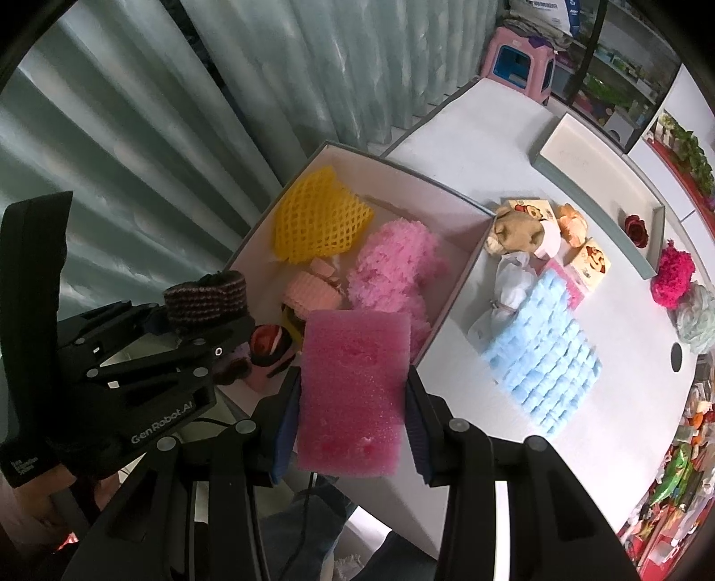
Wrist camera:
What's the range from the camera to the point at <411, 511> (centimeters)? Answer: about 25 cm
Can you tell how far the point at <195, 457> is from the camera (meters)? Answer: about 0.06 m
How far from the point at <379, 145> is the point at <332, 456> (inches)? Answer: about 46 in
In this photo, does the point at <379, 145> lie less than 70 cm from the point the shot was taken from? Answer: no
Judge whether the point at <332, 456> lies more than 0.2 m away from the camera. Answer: no
